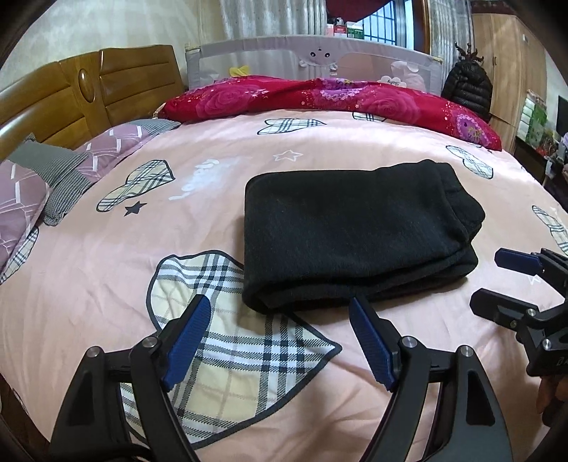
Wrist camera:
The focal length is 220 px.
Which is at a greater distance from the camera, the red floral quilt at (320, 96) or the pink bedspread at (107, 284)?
The red floral quilt
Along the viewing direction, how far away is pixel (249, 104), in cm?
74 centimeters
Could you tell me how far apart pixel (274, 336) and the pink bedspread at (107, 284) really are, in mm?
212 millimeters
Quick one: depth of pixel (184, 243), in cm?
26 centimeters
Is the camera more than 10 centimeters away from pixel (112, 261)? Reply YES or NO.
YES
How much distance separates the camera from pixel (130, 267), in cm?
23 centimeters
